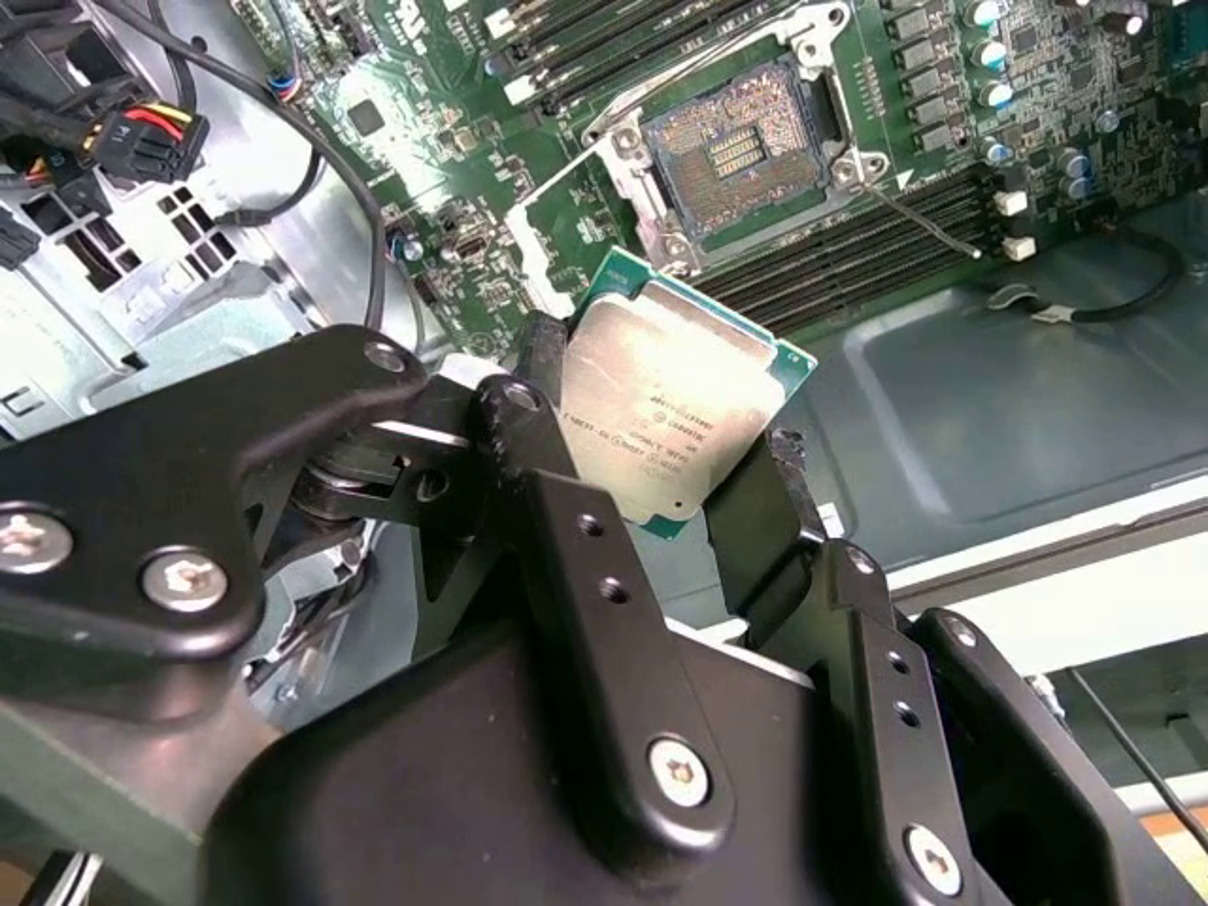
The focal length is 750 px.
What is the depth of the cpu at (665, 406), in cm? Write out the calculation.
True size: about 4.1 cm
Opposite edges: (565, 350), (746, 452)
Size in the image = sqrt((746 - 565)^2 + (452 - 350)^2) = 208 px
Depth = focal length * true size / size in the image = 750 * 4.1 / 208 = 14.8 cm
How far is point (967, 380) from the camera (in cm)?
27.6
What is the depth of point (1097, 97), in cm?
27.1
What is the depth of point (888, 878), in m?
0.065
